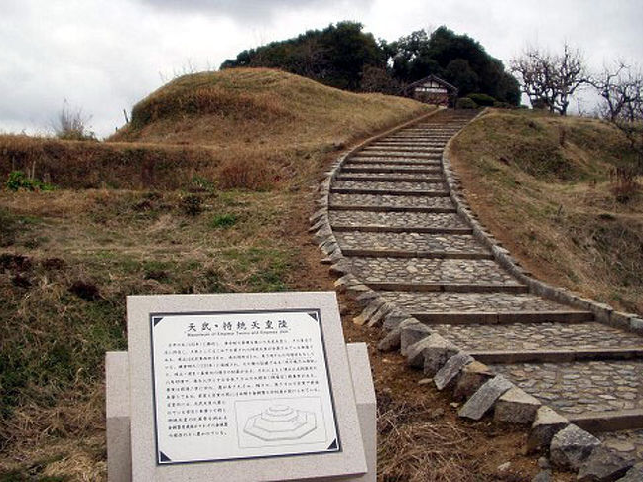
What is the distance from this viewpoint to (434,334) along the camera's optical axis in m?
6.10

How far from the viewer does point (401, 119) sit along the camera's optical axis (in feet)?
80.6

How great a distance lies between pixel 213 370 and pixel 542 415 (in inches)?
88.7

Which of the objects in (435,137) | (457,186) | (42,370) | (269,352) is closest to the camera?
(269,352)

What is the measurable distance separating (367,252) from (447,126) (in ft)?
49.1

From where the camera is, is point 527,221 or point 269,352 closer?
point 269,352

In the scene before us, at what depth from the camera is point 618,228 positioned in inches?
522

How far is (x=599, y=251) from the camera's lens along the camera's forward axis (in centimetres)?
1246

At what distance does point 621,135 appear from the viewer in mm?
25188

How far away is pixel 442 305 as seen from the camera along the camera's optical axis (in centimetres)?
782

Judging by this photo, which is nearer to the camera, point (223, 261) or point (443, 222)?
point (223, 261)

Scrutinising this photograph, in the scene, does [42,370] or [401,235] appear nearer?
[42,370]

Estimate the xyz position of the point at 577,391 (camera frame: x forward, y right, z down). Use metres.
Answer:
(5.53, 1.95, 1.15)

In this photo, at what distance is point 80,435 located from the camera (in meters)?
5.29

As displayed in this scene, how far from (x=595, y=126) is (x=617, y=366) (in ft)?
70.4

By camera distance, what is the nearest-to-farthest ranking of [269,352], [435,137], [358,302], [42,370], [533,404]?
[269,352] < [533,404] < [42,370] < [358,302] < [435,137]

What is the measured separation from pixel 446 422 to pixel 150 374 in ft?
7.61

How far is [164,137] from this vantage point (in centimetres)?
2123

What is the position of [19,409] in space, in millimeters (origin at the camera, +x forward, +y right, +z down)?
(5586, -2327, 1295)

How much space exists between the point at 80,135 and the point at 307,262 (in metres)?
11.7

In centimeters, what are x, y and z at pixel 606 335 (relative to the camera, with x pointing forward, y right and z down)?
(718, 282, 94)

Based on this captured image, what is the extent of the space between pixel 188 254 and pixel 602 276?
6.82 metres

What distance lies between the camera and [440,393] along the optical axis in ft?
17.9
